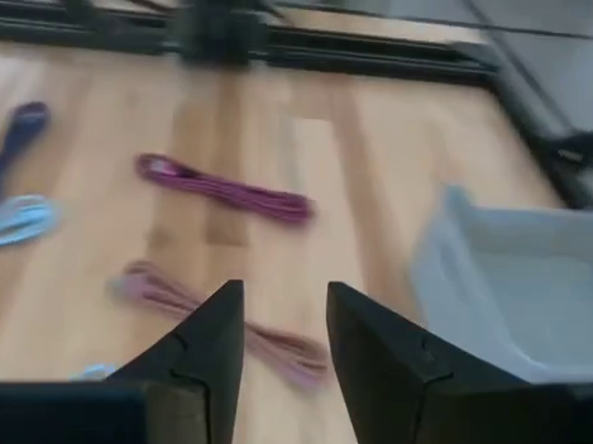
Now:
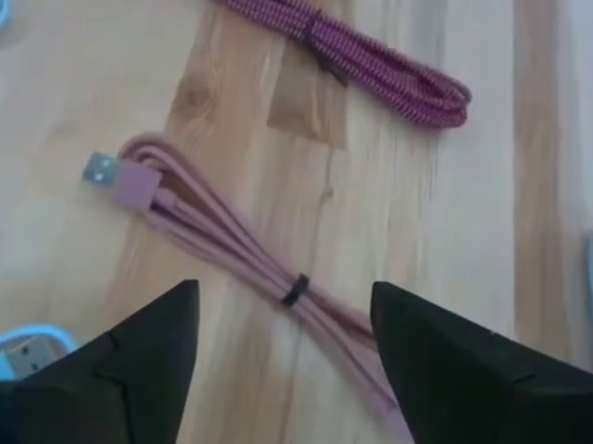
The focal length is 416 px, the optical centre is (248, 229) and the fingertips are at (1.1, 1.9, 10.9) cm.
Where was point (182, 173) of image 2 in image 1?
[158, 275]
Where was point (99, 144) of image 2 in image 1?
[110, 270]
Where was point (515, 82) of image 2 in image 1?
[346, 188]
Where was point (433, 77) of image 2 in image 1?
[290, 197]
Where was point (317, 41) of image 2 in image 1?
[223, 193]
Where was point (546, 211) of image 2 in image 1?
[379, 254]
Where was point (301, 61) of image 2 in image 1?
[216, 206]
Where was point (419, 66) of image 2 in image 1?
[281, 193]
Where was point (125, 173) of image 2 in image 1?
[127, 281]
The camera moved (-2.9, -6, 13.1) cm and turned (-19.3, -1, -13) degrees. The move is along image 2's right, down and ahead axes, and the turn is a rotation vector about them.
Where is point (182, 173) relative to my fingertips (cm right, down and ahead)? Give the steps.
Match in image 1: (158, 275)
Lens distortion: small
Without the rotation = (158, 275) rotated by (19.3, 1, 13) degrees = (171, 113)
Disparity in y = 113 − 173 = -60 px
Pixels from centre = 113 − 229 = -116 px
Depth = (focal length × move down − pixels from centre × move ahead) ÷ disparity = (416 × (-6) − (-116) × 13.1) ÷ (-60) = (-2496 − (-1519.6)) ÷ (-60) = -976.4 ÷ (-60) = 16.3 cm
Right of the camera = (x − centre x) × depth ÷ focal length = (182 − 248) × 16.3 ÷ 416 = -2.6 cm
Down from the camera = (y − centre y) × depth ÷ focal length = (173 − 229) × 16.3 ÷ 416 = -2.2 cm
From the fingertips = (right, down, depth) − fingertips = (-2.6, -2.2, 16.3) − (1.1, 1.9, 10.9) = (-3.7, -4.1, 5.4) cm
Is that point where the fingertips would close? no
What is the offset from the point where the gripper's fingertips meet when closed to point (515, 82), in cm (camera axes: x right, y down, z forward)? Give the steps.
Match in image 1: (346, 188)
Lens distortion: small
Without the rotation = (346, 188) rotated by (19.3, 1, 13) degrees = (387, 64)
Disparity in x = 387 − 515 = -128 px
Pixels from centre = 387 − 248 = 139 px
Depth = (focal length × move right − pixels from centre × move ahead) ÷ disparity = (416 × (-2.9) − 139 × 13.1) ÷ (-128) = (-1206.4 − 1820.9) ÷ (-128) = -3027.3 ÷ (-128) = 23.7 cm
Right of the camera ≈ 15.3 cm
Down from the camera ≈ -8.5 cm
From the fingertips = (right, down, depth) − fingertips = (15.3, -8.5, 23.7) − (1.1, 1.9, 10.9) = (14.2, -10.4, 12.8) cm
Is that point where the fingertips would close? no
